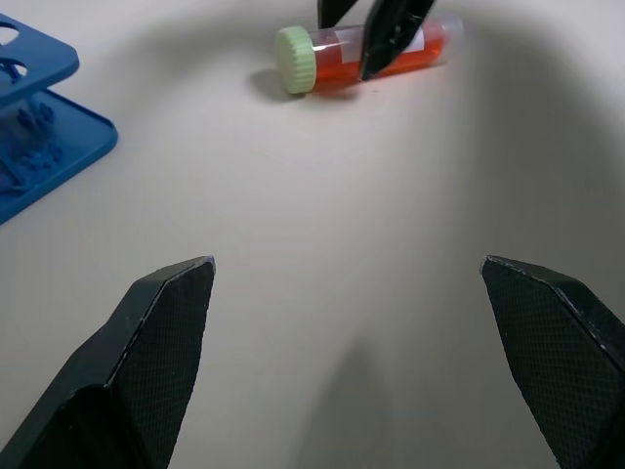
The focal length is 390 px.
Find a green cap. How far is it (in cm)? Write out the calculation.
Pixel: (294, 44)
Edge pixels: (293, 26), (298, 92)
Apparent size = √((298 - 293)² + (92 - 26)²) = 66 px
Actual size ≈ 3.4 cm
Distance from the camera = focal length · actual size / apparent size = 390 · 3.4 / 66 = 20.1 cm
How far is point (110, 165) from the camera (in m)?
0.180
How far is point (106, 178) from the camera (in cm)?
17.4
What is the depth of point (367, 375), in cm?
12.1
